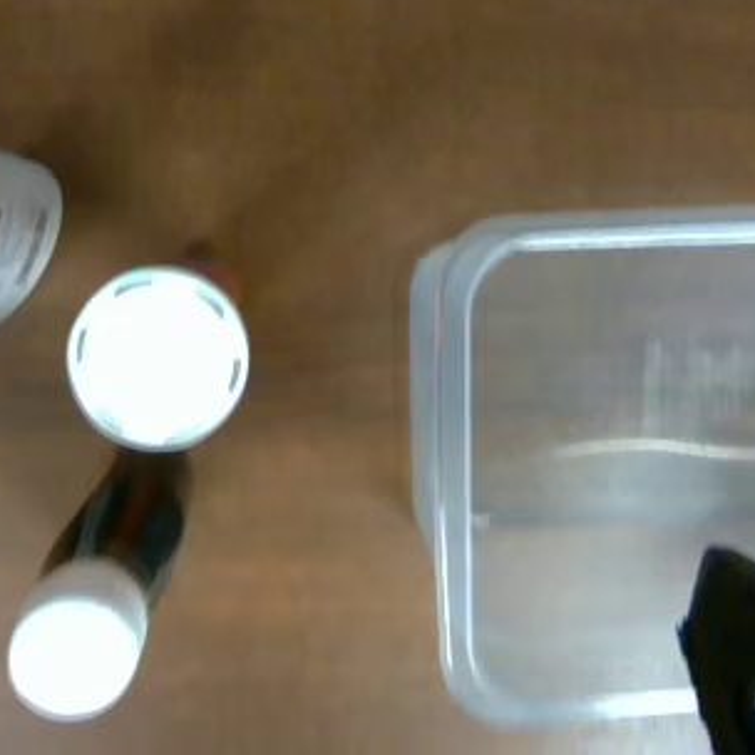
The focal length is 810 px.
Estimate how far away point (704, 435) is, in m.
0.31
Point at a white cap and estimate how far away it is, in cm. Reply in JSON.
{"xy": [157, 346], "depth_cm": 15.5}
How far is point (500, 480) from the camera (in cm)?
30.7
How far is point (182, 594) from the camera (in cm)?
30.2
